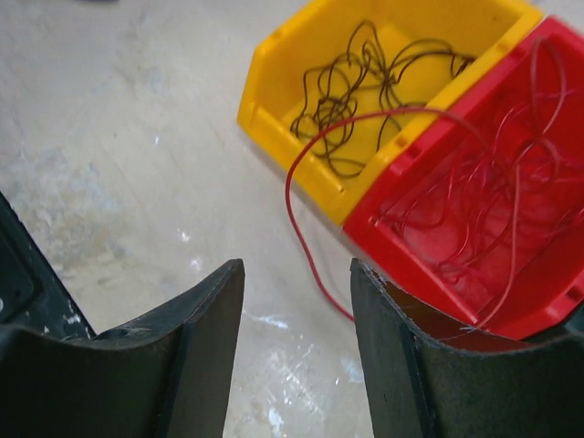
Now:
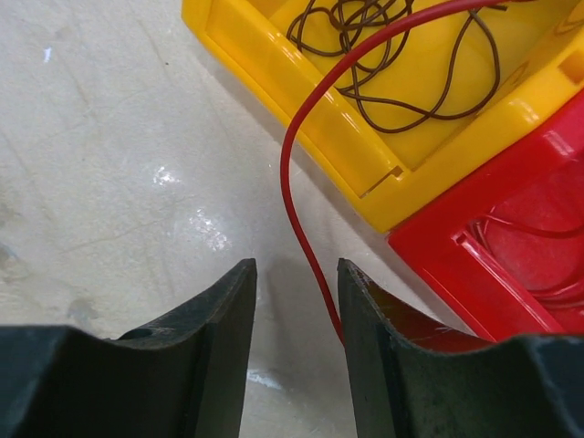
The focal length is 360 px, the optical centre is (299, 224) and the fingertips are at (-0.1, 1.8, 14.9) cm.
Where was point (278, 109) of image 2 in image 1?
[285, 165]
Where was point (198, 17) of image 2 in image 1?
[245, 122]
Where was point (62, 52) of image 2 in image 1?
[165, 138]
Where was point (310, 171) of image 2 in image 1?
[304, 199]
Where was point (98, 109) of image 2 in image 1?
[183, 169]
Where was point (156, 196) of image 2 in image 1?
[215, 216]
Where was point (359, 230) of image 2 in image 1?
[332, 231]
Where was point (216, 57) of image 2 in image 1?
[253, 141]
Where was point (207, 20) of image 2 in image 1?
[250, 123]
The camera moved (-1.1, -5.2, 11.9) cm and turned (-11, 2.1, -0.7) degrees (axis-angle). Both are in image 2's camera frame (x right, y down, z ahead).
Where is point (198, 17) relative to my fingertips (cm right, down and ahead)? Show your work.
In image 1: (245, 122)
Lens distortion: small, but the point shifts too little to triangulate reliably
Depth by eye: about 13.7 cm
Right of the camera = (x - centre x) * depth / focal length = (198 - 299) * 13.7 / 360 = -3.8 cm
Down from the camera = (y - centre y) * depth / focal length = (17 - 224) * 13.7 / 360 = -7.9 cm
Offset = (right, down, depth) - fingertips = (-3.8, -7.9, 13.7) - (-0.1, 1.8, 14.9) = (-3.7, -9.7, -1.2) cm
Is that point where the fingertips would close? no
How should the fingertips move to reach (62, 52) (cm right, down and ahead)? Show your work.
In image 1: (165, 138)
Lens distortion: small
Without the rotation = (165, 138) rotated by (11, -2.1, 0.7) degrees = (141, 57)
Disparity in x = 141 - 62 = 79 px
Pixels from centre = 141 - 299 = -158 px
Depth = (focal length * move right - pixels from centre * move ahead) / disparity = (360 * (-1.1) - (-158) * 11.9) / 79 = (-396 - (-1880.2)) / 79 = 1484.2 / 79 = 18.8 cm
Right of the camera: about -12.6 cm
Down from the camera: about -9.1 cm
Offset = (right, down, depth) - fingertips = (-12.6, -9.1, 18.8) - (-0.1, 1.8, 14.9) = (-12.5, -10.9, 3.9) cm
Is that point where the fingertips would close? no
